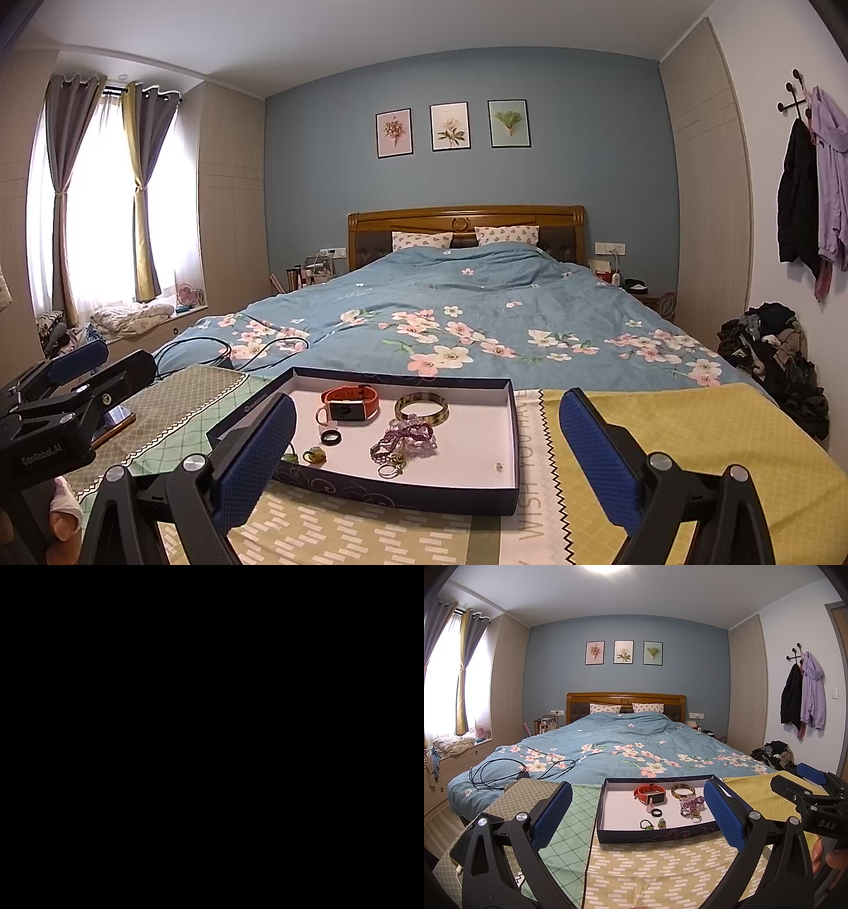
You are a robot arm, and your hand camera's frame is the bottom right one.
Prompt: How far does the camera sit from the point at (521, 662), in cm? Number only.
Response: 209.5

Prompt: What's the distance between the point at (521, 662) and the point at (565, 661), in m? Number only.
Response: 0.879

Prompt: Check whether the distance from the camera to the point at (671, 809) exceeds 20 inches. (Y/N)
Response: N

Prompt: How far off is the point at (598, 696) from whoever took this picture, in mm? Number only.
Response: 2317

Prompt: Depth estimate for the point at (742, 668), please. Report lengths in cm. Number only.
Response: 200.6

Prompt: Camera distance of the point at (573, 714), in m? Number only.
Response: 2.318

